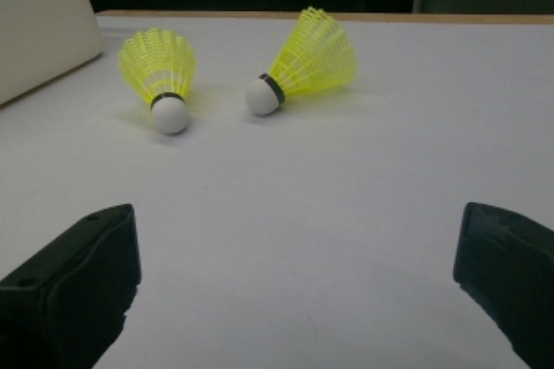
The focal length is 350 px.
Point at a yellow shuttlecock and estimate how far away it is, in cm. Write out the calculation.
Location: (156, 52)
Edges: (138, 95), (193, 59)
Span in the image = √((193 - 138)² + (95 - 59)²) = 66 px
Physical span ≈ 5.5 cm
Depth = focal length · physical span / span in the image = 350 · 5.5 / 66 = 29.2 cm
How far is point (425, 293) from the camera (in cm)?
14.5
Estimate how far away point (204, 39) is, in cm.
43.1
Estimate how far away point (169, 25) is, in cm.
50.5
